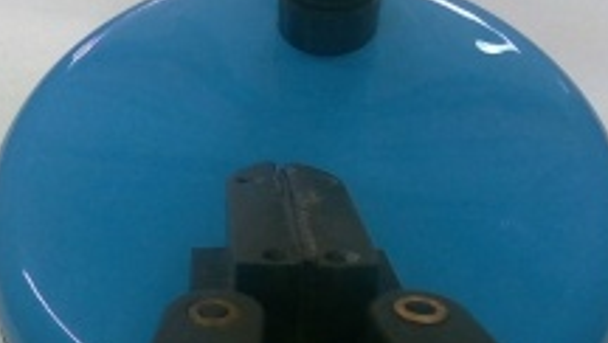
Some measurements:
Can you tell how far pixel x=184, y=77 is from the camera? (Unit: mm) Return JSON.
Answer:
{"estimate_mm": 146}
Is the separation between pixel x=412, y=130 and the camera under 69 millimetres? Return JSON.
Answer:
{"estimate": false}
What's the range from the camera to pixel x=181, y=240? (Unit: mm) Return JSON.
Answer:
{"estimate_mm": 119}
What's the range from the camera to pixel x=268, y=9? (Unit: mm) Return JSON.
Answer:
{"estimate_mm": 162}
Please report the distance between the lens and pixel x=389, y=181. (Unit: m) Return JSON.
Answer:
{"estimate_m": 0.130}
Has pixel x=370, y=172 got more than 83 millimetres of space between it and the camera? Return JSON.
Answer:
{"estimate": true}
